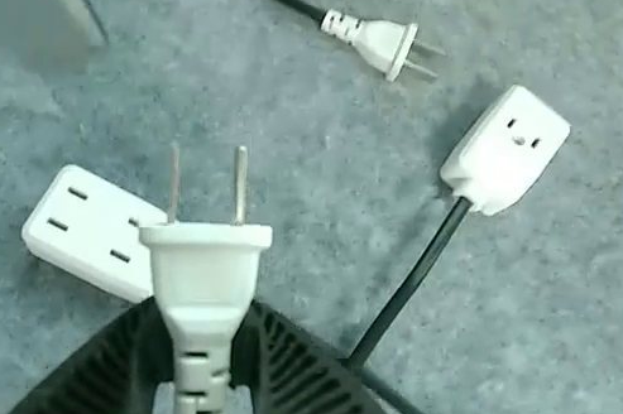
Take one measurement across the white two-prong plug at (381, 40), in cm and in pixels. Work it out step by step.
True size ≈ 2.0 cm
Edge pixels: (377, 69), (385, 20)
Apparent size = √((385 - 377)² + (69 - 20)²) = 50 px
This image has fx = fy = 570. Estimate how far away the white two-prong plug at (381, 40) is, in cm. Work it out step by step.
Distance from the camera = focal length · true size / apparent size = 570 · 2.0 / 50 = 22.8 cm
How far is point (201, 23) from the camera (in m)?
0.235
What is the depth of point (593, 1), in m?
0.280
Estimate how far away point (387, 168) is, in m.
0.226
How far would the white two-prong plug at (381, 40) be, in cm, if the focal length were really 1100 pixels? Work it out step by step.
Distance from the camera = focal length · true size / apparent size = 1100 · 2.0 / 50 = 44.0 cm
